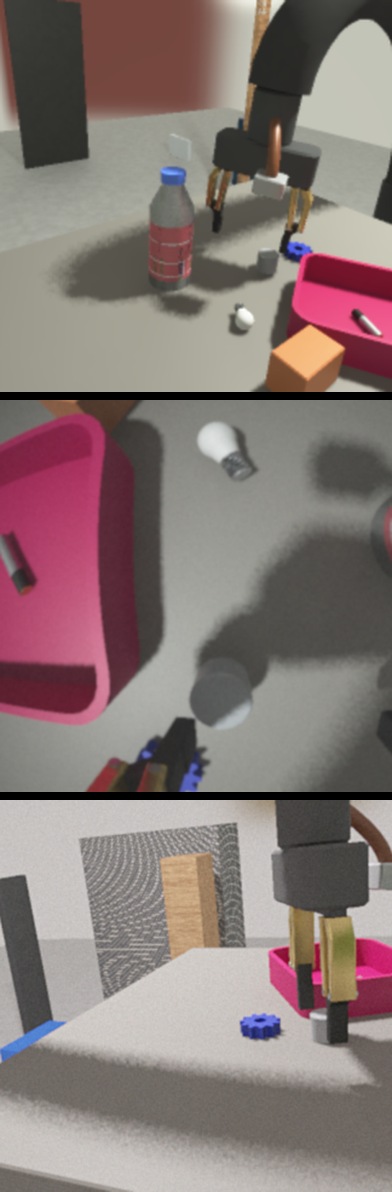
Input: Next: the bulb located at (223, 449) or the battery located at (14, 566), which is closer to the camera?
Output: The bulb.
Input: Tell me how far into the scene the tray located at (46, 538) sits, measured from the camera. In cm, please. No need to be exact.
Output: 14 centimetres.
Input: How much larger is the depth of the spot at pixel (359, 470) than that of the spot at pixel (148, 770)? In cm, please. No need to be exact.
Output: 5 centimetres.
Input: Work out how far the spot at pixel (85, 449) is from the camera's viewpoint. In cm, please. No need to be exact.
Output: 13 centimetres.
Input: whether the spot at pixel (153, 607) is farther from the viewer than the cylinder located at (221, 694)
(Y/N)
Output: Y.
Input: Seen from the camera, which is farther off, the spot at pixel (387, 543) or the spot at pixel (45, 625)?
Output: The spot at pixel (45, 625).
